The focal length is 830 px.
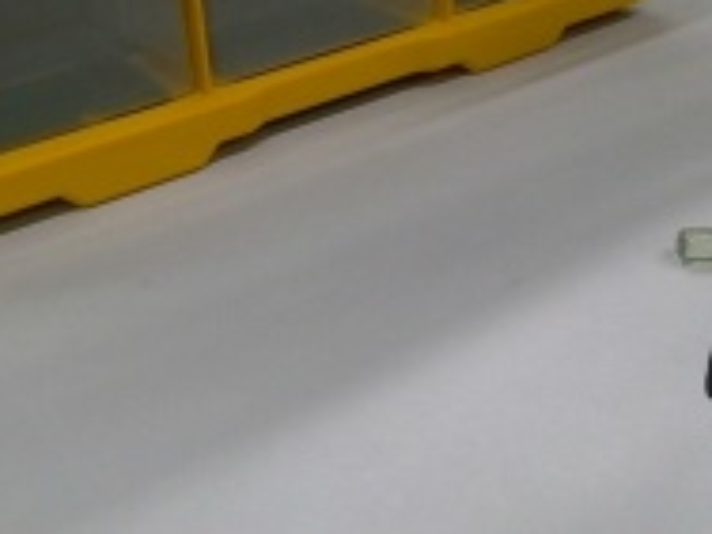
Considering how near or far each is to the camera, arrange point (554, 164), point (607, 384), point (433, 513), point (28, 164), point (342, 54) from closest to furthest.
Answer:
point (433, 513)
point (607, 384)
point (28, 164)
point (554, 164)
point (342, 54)

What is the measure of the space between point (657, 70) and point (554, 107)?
66mm

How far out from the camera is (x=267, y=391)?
0.703ft

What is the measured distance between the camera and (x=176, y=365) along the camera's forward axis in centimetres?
22.3

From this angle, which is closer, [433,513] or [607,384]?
[433,513]

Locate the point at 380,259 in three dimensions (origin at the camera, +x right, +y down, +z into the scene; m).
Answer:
(0.007, -0.002, 0.264)

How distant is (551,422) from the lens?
0.675ft

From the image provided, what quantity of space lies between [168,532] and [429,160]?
7.28 inches

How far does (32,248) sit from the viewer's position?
0.888ft

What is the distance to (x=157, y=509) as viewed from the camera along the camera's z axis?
183mm

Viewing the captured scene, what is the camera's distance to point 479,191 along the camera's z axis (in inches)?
11.73

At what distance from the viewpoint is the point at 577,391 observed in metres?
0.214

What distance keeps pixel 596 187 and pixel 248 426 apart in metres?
0.161

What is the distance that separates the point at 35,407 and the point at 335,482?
8.2cm

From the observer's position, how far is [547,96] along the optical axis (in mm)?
364

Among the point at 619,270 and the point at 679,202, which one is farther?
the point at 679,202

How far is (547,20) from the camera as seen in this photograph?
39.4 cm

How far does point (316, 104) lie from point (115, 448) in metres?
0.208

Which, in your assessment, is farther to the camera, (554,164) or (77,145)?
(554,164)

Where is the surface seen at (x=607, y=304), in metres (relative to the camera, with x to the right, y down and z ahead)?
(0.070, 0.011, 0.244)

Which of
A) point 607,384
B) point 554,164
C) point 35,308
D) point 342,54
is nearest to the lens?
point 607,384

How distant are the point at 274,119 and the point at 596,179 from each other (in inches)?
5.26

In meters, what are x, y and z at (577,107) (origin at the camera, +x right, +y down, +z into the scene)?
(0.091, -0.066, 0.353)
